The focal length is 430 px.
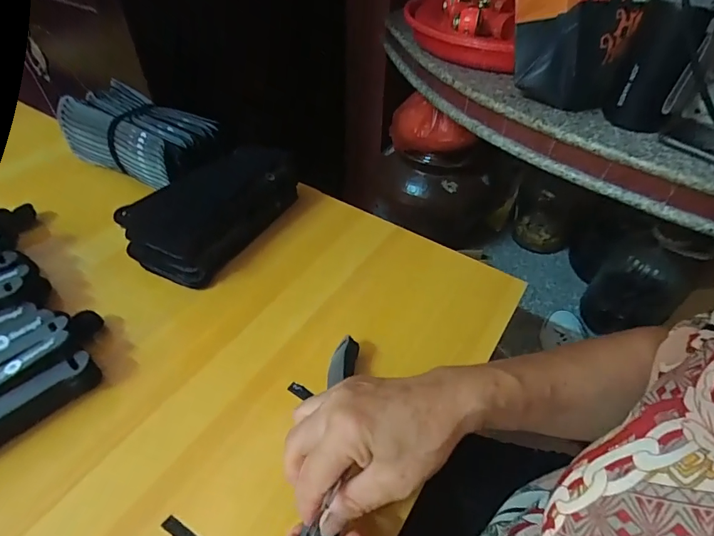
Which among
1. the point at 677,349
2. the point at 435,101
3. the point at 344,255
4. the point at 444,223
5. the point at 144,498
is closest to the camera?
the point at 677,349

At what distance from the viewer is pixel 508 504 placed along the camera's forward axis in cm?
36.6

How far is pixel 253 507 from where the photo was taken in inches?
12.95

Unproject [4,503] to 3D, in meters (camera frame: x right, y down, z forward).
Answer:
(-0.266, 0.177, 0.323)

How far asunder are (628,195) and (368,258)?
13.76 inches

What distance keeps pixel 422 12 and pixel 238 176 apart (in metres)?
0.458

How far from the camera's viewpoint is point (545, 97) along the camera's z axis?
59.9 centimetres

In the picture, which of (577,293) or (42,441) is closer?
(42,441)

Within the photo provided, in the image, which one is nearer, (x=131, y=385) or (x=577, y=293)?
(x=131, y=385)

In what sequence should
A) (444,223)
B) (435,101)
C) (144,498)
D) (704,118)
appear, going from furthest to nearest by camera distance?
(444,223) → (435,101) → (704,118) → (144,498)

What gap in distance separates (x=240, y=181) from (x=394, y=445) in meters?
0.372

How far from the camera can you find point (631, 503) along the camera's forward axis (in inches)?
7.41

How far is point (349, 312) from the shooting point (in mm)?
473

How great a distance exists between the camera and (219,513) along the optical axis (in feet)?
1.042

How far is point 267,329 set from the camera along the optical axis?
45.0 centimetres

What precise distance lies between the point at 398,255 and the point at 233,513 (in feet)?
1.027

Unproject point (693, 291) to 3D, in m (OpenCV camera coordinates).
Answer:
(0.686, 0.048, 0.873)

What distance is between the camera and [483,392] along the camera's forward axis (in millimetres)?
268

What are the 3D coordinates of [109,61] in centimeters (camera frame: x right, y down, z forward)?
(-38.9, -32.5, 67.2)

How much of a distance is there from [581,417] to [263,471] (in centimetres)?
25.0

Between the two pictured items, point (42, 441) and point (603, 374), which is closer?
point (603, 374)

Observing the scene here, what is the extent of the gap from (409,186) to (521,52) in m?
0.421

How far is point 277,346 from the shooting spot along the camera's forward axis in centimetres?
44.1
